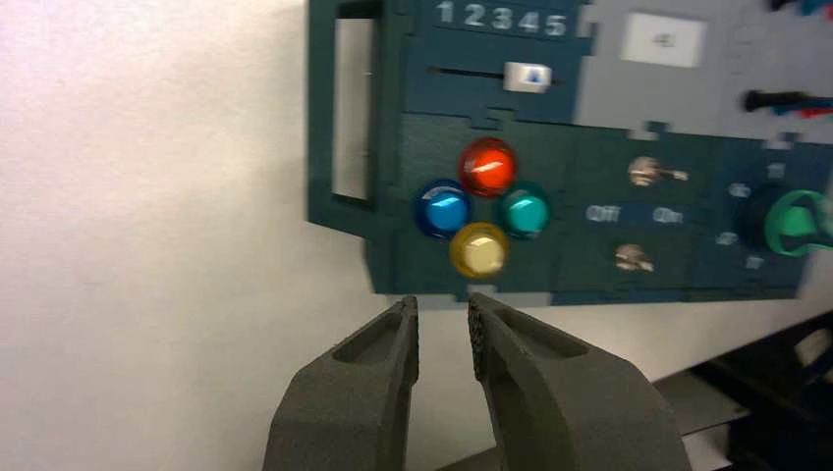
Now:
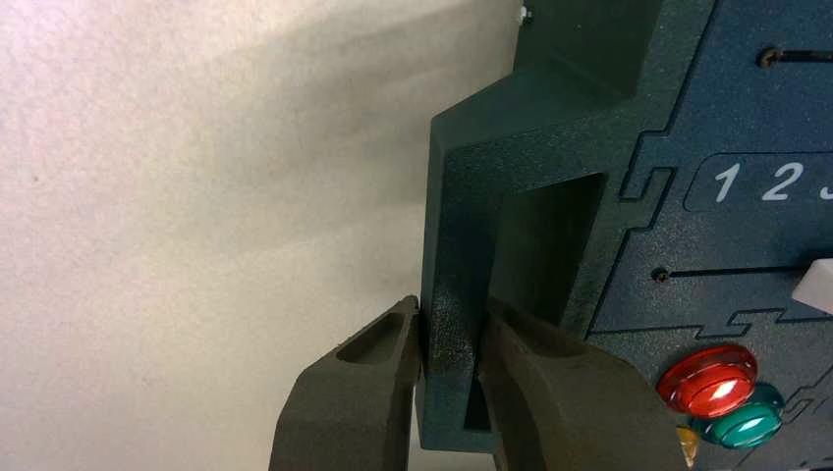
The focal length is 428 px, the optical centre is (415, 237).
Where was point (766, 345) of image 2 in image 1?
[516, 141]
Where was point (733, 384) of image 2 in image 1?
[497, 157]
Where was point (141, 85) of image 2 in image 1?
[149, 26]
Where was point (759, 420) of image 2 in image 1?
[530, 202]
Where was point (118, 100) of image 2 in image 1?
[132, 33]
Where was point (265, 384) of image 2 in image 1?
[193, 299]
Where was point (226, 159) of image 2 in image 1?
[193, 79]
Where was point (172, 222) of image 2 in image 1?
[147, 125]
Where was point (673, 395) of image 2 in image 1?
[467, 174]
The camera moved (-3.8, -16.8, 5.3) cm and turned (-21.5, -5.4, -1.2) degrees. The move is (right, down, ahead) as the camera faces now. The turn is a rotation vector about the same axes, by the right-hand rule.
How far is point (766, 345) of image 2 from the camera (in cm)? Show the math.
Match in image 1: (516, 141)
Lens distortion: small
Corrected for the turn = (516, 141) rotated by (21.5, 5.4, 1.2) degrees = (587, -57)
Disparity in y = -57 - 345 = -402 px
Pixels from centre = -57 - 237 = -294 px
Depth = (focal length * move down - pixels from centre * move ahead) / disparity = (428 * (-16.8) - (-294) * 5.3) / (-402) = (-7190.4 - (-1558.2)) / (-402) = -5632.2 / (-402) = 14.0 cm
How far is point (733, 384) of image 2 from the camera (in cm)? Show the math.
Match in image 1: (497, 157)
Lens distortion: small
Corrected for the turn = (497, 157) rotated by (21.5, 5.4, 1.2) degrees = (561, -34)
Disparity in y = -34 - 384 = -418 px
Pixels from centre = -34 - 237 = -271 px
Depth = (focal length * move down - pixels from centre * move ahead) / disparity = (428 * (-16.8) - (-271) * 5.3) / (-418) = (-7190.4 - (-1436.3)) / (-418) = -5754.1 / (-418) = 13.8 cm
